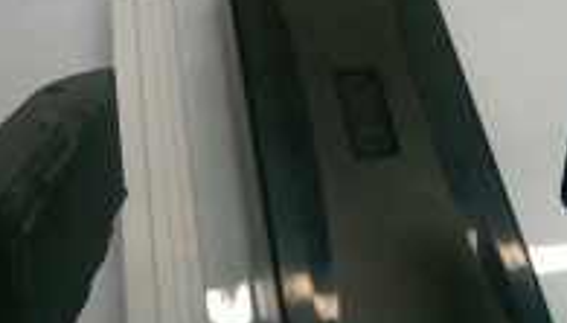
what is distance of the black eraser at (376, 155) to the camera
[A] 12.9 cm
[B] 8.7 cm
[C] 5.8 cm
[A]
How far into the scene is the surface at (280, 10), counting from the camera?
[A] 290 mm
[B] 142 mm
[B]
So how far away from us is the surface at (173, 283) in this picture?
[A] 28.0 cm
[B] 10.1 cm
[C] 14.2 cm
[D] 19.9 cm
[C]
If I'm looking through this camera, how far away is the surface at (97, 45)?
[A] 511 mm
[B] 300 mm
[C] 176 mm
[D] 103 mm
[C]
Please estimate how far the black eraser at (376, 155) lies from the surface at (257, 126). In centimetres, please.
2.5 cm
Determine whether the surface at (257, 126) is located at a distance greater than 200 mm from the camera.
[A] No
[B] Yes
[A]
